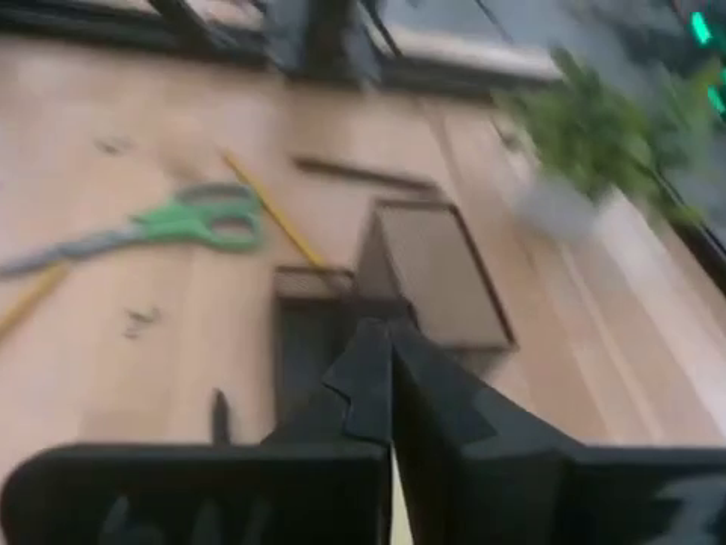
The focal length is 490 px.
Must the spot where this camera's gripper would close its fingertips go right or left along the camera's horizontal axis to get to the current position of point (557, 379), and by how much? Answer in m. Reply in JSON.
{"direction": "right", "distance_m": 0.134}

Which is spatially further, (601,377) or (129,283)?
(601,377)

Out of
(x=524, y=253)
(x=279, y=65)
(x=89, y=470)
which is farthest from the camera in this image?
(x=279, y=65)

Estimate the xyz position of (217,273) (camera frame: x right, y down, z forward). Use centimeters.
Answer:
(-10.4, 0.0, 34.2)

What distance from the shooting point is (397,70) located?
0.598 metres

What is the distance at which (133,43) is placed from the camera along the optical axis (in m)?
0.506

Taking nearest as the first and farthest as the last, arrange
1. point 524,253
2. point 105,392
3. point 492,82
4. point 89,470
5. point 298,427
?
point 89,470 → point 298,427 → point 105,392 → point 524,253 → point 492,82

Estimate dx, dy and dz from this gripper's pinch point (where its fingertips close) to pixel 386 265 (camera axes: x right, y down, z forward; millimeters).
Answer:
(8, -22, 158)

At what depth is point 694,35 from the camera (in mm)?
3135

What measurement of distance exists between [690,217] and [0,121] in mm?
557

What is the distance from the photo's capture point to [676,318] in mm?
436

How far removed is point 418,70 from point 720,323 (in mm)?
418

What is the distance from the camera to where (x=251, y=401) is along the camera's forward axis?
0.935 ft

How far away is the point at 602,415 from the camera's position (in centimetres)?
34.7

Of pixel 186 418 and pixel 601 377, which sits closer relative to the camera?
pixel 186 418

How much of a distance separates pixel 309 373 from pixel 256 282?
3.19 inches

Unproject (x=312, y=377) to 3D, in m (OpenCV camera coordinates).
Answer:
(-0.032, 0.065, 0.304)

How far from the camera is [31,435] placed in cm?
24.0

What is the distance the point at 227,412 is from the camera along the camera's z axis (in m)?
0.275

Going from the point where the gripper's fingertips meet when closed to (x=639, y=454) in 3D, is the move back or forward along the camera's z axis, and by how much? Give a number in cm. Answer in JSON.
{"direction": "back", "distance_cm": 7.1}

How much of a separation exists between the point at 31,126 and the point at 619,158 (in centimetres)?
47.0

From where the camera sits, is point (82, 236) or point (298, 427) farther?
point (82, 236)

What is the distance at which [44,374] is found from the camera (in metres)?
0.262

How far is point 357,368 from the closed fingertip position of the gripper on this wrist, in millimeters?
29

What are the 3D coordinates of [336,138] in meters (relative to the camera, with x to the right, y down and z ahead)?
(-0.028, -0.136, 0.496)

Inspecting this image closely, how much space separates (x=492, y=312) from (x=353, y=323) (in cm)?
10.3

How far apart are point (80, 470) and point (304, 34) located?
582 mm
